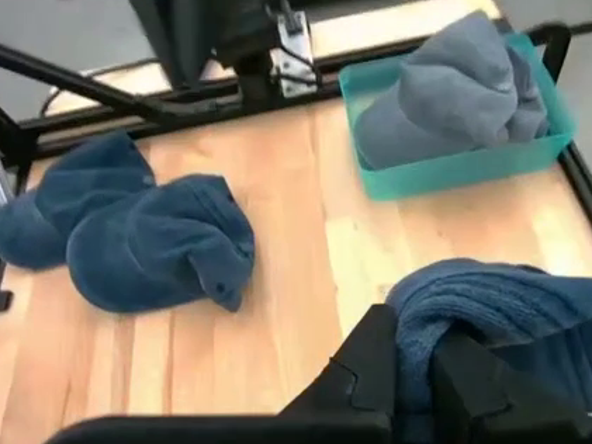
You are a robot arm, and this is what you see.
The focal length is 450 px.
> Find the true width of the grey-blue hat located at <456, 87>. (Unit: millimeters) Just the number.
185
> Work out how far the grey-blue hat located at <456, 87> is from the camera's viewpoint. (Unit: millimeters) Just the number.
465
